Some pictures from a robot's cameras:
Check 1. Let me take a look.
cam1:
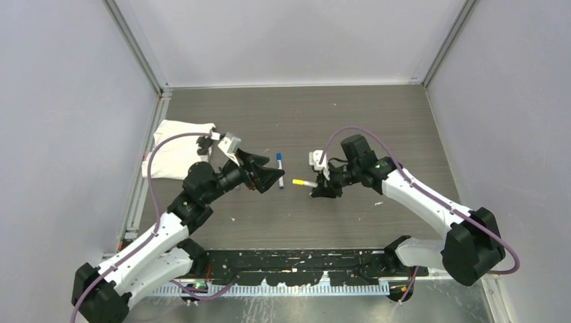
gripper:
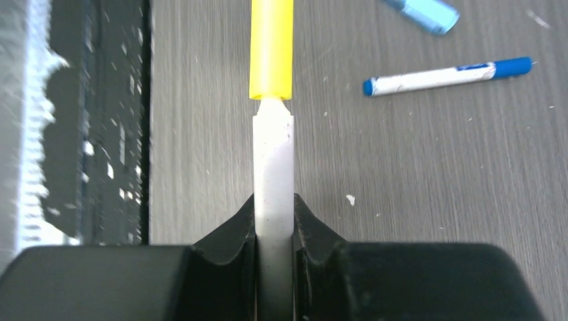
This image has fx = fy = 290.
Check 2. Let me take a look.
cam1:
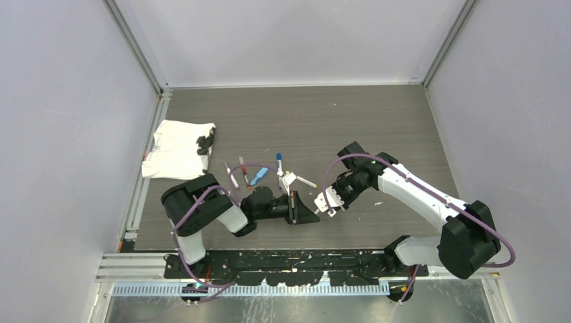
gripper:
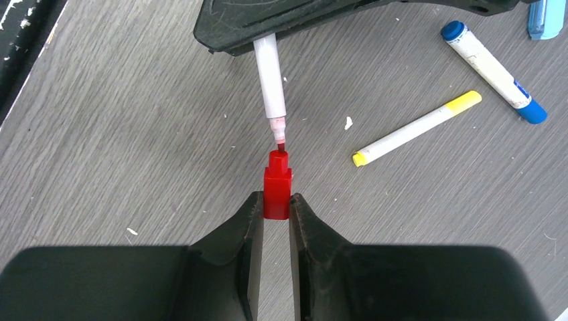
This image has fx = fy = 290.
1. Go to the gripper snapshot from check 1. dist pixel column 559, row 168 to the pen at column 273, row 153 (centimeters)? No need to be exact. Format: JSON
{"value_cm": 30}
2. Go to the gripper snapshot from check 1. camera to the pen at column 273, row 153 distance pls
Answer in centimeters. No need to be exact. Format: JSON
{"value_cm": 8}
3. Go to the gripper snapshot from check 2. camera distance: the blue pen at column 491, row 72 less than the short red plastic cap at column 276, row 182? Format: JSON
{"value": false}
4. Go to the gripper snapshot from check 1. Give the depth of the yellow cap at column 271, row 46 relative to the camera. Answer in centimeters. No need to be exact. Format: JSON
{"value_cm": 8}
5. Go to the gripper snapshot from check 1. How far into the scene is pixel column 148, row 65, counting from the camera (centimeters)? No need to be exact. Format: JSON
{"value_cm": 30}
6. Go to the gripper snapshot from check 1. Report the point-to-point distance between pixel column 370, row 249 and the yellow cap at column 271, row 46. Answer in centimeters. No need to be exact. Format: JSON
{"value_cm": 6}
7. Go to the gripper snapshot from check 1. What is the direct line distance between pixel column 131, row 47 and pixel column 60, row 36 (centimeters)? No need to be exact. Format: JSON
{"value_cm": 8}
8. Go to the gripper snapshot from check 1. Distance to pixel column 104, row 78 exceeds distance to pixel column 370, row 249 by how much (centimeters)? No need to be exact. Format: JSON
{"value_cm": 26}
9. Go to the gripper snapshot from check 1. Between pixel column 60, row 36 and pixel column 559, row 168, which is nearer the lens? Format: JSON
{"value": "pixel column 559, row 168"}
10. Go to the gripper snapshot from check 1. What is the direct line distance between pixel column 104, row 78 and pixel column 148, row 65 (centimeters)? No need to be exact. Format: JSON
{"value_cm": 5}
